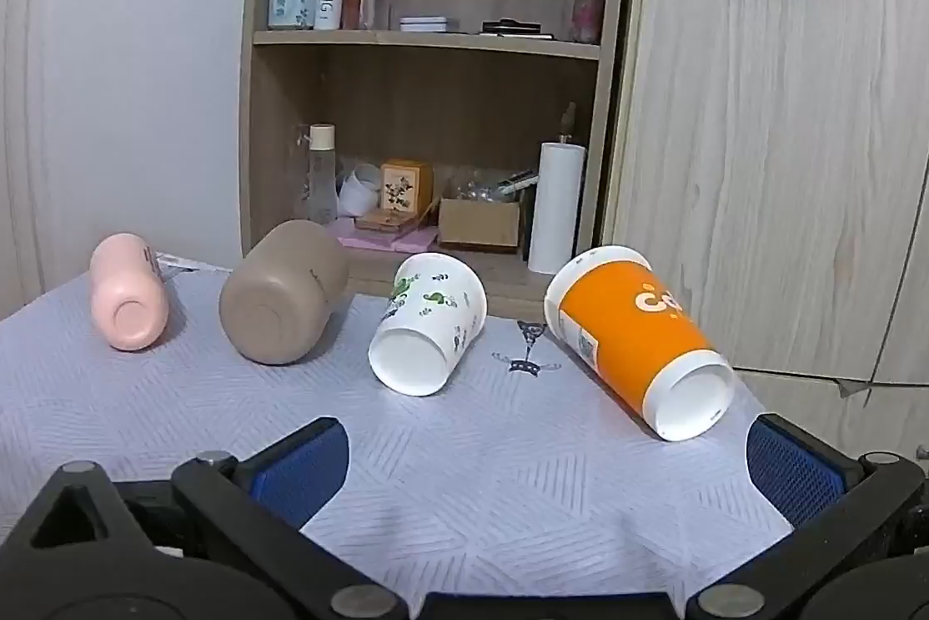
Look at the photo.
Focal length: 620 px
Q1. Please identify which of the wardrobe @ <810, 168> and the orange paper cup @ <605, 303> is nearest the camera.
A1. The orange paper cup is in front.

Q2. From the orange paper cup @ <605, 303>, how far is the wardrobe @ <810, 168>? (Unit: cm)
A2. Around 39.5 cm.

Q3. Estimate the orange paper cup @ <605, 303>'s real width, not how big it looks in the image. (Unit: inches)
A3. Close to 2.7 in.

